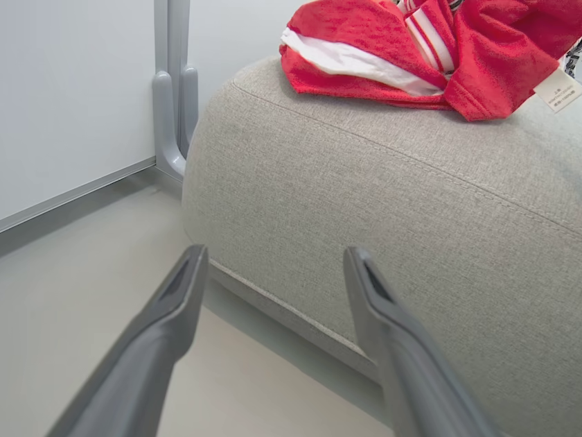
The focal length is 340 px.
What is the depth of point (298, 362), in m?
0.49
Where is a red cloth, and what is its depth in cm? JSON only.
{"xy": [506, 39], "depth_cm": 28.4}
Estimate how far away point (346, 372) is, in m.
0.49
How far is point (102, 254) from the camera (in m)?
0.56
